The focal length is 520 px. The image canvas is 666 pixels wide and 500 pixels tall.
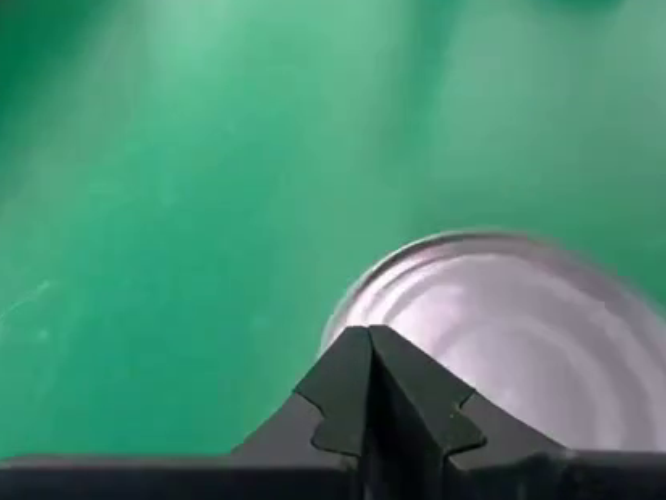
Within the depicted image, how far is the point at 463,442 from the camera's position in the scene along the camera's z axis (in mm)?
60

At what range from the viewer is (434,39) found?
23.2cm

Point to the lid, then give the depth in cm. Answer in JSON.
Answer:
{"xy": [532, 345], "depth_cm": 12.6}

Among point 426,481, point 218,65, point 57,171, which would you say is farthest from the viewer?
point 218,65

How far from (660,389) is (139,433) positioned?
12.5 centimetres

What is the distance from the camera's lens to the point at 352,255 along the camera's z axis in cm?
16.4

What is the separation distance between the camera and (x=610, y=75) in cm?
22.9

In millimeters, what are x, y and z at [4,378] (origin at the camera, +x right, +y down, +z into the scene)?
(-86, 33, 133)

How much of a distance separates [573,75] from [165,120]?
0.171m

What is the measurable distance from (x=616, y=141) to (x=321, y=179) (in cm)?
12.0

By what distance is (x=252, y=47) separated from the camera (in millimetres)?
217

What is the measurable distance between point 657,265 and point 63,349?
0.185 m

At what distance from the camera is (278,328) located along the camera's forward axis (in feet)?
0.486

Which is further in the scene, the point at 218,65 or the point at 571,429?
the point at 218,65

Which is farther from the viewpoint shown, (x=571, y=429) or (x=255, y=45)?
(x=255, y=45)

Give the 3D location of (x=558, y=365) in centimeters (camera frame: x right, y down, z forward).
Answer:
(5.4, 2.7, 12.4)

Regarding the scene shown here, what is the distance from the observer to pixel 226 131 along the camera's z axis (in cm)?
18.9

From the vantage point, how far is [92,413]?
130mm
